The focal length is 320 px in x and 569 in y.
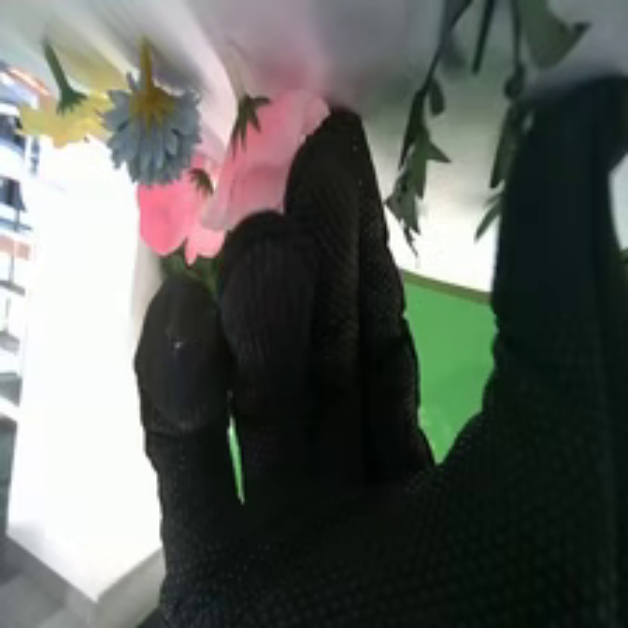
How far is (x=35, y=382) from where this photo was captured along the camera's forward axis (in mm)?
2504

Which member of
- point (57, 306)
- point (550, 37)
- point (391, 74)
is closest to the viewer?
point (550, 37)

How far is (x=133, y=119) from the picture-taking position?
0.391ft

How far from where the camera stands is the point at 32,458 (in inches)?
102.07

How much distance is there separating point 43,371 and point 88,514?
2.542 ft

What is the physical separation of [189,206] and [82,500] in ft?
10.827

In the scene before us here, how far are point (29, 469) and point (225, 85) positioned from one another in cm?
350.6

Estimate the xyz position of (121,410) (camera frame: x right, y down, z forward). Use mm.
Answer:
(-1715, 489, 2766)

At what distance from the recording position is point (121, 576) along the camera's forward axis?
113.93 inches

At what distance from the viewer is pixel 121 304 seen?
8.771 ft

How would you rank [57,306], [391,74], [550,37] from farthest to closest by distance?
[57,306]
[391,74]
[550,37]

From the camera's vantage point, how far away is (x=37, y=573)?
279.2 centimetres

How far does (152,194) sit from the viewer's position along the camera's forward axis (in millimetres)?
176

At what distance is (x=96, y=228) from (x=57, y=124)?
2.895 m

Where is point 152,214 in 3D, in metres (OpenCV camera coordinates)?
(-0.092, -0.031, 0.176)

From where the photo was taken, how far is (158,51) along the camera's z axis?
11.4 centimetres

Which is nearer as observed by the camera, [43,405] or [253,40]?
[253,40]

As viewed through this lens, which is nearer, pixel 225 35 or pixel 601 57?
pixel 601 57

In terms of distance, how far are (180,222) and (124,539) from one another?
343.0 cm

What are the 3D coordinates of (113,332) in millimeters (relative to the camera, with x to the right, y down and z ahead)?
(-1721, 96, 2661)

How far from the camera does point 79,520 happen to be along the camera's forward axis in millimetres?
2698

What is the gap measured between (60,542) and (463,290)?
351.4 centimetres

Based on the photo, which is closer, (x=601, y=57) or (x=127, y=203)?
(x=601, y=57)
